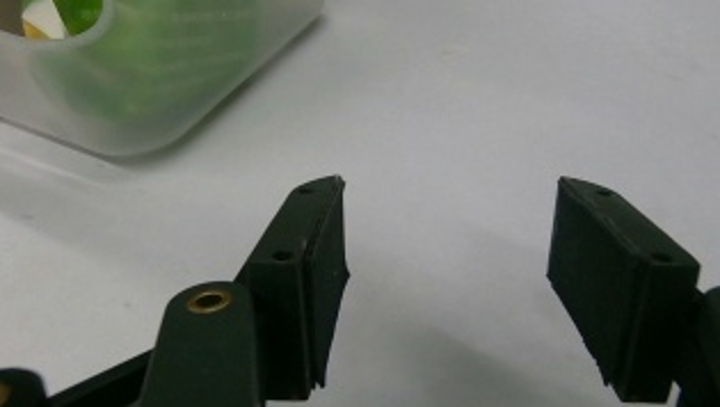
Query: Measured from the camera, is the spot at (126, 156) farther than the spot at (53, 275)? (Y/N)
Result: Y
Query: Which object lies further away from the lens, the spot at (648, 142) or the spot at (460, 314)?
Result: I'd go with the spot at (648, 142).
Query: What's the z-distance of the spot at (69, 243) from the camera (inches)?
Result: I'd estimate 6.2 in.
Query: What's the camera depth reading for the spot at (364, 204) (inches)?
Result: I'd estimate 6.2 in.
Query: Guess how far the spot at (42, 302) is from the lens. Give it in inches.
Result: 5.6 in from the camera.
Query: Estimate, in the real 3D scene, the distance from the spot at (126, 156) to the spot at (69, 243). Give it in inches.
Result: It comes to 1.5 in.
